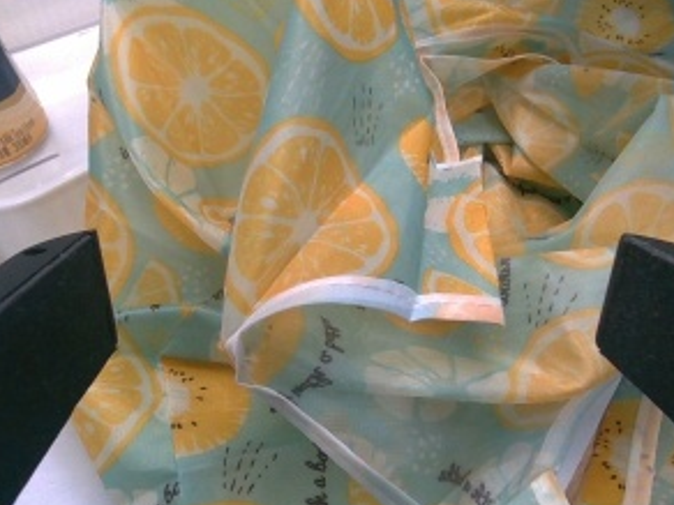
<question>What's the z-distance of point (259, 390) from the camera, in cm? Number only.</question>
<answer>11.7</answer>
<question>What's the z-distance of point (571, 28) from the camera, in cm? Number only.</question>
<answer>23.2</answer>
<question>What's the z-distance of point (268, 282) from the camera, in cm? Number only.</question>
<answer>12.1</answer>
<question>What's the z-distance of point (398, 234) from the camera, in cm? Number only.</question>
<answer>13.0</answer>
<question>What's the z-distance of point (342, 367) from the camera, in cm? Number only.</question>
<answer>12.4</answer>
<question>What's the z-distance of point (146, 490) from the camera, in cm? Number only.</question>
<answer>13.4</answer>
